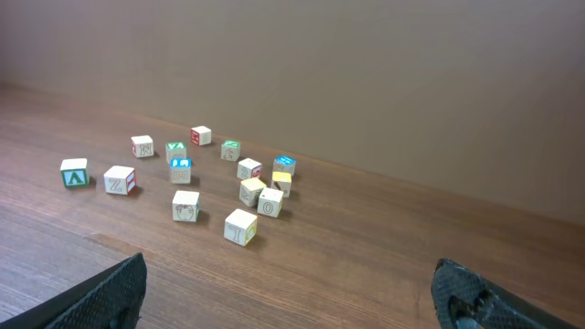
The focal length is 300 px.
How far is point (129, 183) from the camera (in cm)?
42.6
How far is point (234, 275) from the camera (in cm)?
32.3
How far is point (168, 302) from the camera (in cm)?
28.1
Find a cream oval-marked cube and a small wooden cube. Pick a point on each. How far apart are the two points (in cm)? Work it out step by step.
Cream oval-marked cube: pixel (239, 229), depth: about 35.8 cm
Small wooden cube: pixel (186, 200), depth: about 38.5 cm
Difference across the image: about 8.0 cm
Depth difference = 38.5 - 35.8 = 2.7 cm
Straight-line distance = sqrt(difference across the image^2 + depth difference^2) = sqrt(8.0^2 + 2.7^2) = 8.4 cm
